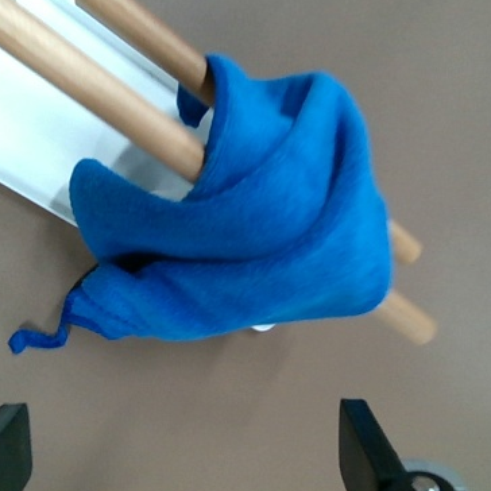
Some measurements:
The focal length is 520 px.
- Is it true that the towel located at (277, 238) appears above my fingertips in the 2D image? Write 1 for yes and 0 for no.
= 1
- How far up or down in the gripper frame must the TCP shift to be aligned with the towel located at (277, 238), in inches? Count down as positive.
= -2.0
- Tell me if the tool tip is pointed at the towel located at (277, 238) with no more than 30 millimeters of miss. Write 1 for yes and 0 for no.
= 0
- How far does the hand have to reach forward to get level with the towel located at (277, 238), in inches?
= 1.4
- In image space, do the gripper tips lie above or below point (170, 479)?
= above
